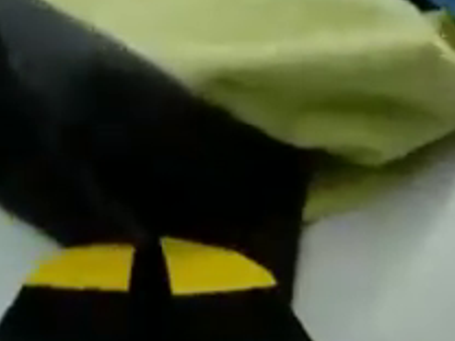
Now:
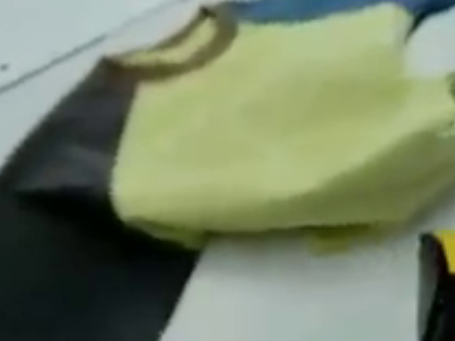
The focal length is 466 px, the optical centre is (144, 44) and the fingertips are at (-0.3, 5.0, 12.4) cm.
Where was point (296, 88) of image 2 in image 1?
[234, 1]
